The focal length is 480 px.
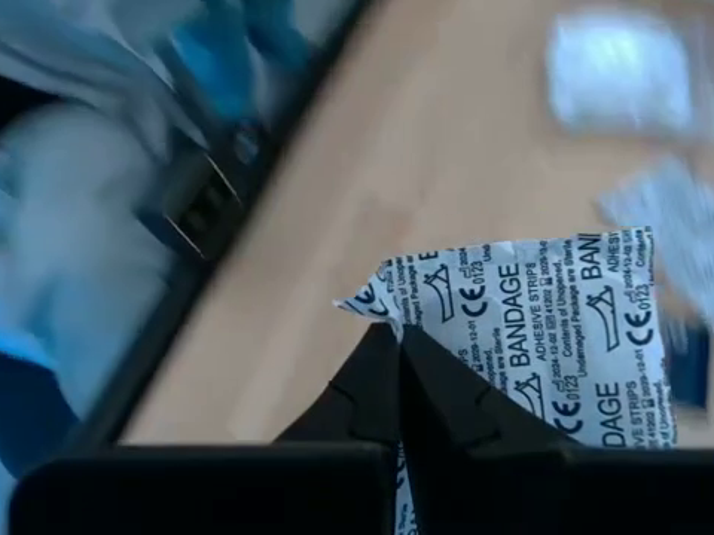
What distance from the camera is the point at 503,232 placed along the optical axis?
10.83 inches

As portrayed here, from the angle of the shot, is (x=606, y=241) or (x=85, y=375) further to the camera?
(x=85, y=375)

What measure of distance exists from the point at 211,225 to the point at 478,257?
203mm

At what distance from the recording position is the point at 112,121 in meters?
0.581

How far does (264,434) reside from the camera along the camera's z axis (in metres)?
0.244

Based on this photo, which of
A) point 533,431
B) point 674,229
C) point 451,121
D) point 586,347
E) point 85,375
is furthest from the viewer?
point 85,375

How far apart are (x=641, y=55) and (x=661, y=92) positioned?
0.027 meters

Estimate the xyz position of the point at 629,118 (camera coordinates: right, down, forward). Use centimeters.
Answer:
(16.2, -8.9, 28.6)

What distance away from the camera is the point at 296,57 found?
364 mm

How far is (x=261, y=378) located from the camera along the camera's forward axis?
25.8cm

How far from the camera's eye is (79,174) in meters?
0.442

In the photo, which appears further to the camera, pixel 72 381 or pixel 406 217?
pixel 72 381

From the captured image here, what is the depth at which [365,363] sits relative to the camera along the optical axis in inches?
3.27

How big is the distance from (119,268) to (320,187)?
184 millimetres

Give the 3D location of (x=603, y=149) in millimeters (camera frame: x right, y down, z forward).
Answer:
(148, -71, 289)

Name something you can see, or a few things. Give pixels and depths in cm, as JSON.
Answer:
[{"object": "thin white paper packet", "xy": [549, 357], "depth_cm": 10.3}]

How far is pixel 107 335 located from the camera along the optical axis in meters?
0.371

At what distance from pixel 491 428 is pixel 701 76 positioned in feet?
1.122
